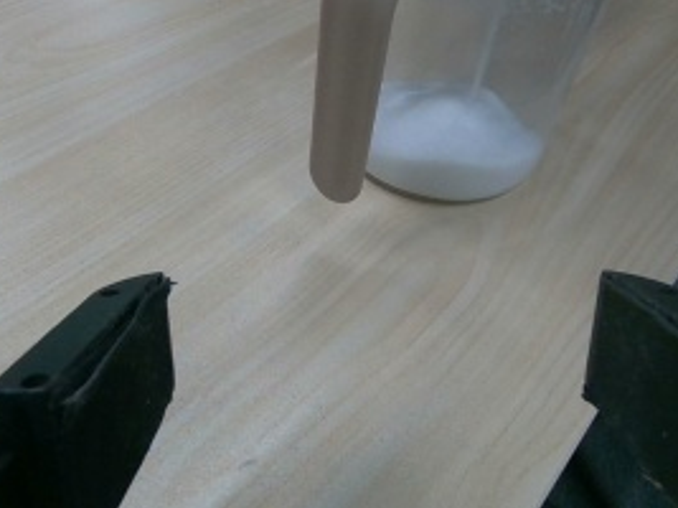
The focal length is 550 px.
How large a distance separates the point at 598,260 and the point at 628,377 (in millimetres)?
109

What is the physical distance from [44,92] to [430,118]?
15.7 centimetres

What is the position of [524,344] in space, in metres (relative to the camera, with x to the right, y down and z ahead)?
(0.054, 0.026, 0.159)

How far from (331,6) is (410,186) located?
0.256 ft

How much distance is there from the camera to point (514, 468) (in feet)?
0.45

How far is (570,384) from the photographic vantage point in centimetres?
15.2

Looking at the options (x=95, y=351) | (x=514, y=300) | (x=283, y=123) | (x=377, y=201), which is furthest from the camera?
(x=283, y=123)

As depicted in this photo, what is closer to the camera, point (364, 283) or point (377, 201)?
point (364, 283)

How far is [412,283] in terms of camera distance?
171 millimetres

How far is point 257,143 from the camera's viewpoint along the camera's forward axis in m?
0.21

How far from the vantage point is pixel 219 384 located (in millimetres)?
145

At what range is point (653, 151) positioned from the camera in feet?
0.73

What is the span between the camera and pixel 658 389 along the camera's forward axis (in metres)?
0.08

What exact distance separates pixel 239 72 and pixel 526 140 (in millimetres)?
126

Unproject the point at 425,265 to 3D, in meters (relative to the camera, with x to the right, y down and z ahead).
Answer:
(0.027, 0.004, 0.176)

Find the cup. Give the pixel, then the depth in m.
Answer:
[473,97], 0.163 m

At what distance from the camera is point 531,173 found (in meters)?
0.21

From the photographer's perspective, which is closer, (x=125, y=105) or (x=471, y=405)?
(x=471, y=405)
